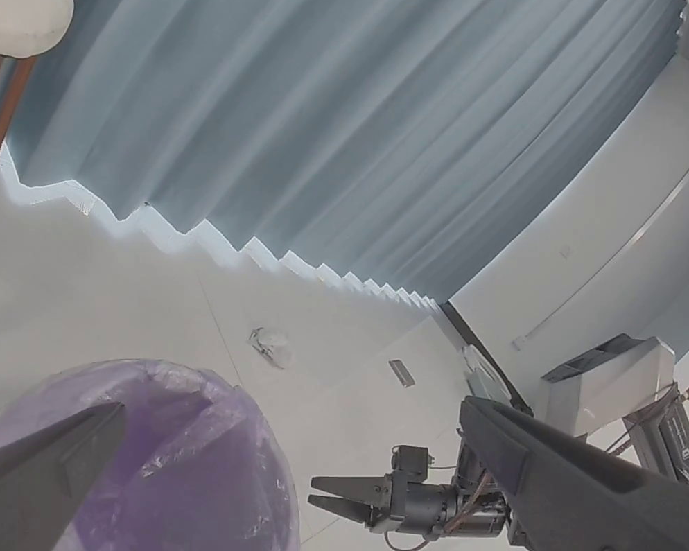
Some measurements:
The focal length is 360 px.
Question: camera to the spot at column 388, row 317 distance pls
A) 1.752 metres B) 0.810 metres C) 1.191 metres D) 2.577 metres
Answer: A) 1.752 metres

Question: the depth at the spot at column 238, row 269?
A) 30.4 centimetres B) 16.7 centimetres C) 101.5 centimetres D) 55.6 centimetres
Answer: C) 101.5 centimetres

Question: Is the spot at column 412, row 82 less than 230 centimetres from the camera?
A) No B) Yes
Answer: B) Yes

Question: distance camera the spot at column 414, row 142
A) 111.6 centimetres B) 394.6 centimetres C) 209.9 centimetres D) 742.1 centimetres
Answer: A) 111.6 centimetres

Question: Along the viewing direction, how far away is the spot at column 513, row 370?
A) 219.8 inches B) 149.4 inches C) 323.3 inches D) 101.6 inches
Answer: D) 101.6 inches

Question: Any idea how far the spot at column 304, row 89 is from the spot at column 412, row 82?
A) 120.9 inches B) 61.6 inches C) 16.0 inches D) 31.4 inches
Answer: C) 16.0 inches

